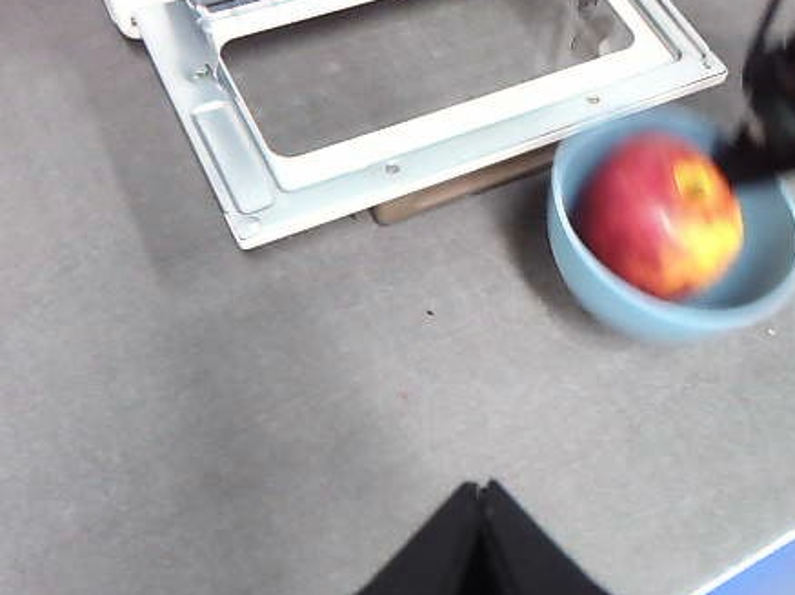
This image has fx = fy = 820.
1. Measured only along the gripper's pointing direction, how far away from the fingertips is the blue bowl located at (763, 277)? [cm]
About 29.0 cm
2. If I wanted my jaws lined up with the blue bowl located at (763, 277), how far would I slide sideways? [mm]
139 mm to the right
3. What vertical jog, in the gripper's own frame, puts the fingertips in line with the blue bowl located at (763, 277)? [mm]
43 mm down
